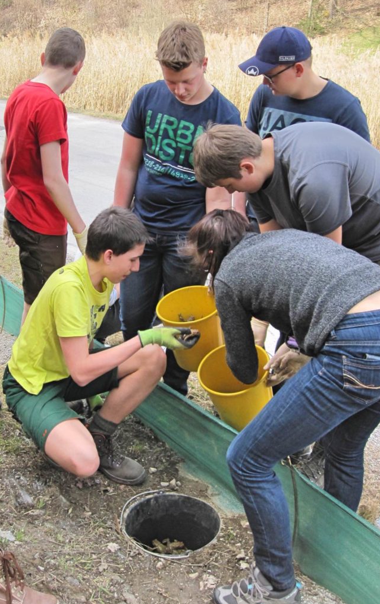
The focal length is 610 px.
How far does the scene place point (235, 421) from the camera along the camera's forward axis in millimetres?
2534

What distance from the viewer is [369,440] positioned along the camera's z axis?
3213mm

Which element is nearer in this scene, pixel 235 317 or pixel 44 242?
pixel 235 317

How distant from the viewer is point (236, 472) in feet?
6.45

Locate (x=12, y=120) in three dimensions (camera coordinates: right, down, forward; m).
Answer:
(-0.90, -0.92, 3.11)

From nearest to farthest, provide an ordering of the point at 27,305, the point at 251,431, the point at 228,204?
the point at 251,431
the point at 228,204
the point at 27,305

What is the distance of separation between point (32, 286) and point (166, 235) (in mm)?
904

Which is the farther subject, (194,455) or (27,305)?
(27,305)

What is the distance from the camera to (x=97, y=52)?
14.1m

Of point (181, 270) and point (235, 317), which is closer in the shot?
point (235, 317)

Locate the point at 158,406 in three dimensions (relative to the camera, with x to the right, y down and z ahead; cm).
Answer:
(-16, 52, 304)

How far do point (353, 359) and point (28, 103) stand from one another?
2131 mm

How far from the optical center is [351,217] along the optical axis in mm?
2252

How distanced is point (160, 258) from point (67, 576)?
1514 millimetres

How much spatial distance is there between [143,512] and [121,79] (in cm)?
1190

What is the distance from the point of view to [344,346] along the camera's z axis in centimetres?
178

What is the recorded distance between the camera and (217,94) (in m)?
2.85

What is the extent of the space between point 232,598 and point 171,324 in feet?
3.49

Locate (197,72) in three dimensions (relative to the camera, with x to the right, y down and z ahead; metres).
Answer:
(0.03, -1.01, 2.68)

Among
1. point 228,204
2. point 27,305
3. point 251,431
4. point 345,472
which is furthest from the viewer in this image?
point 27,305

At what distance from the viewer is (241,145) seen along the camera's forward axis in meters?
2.00

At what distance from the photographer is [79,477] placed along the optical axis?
2.67 m

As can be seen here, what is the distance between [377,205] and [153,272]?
1.24 meters
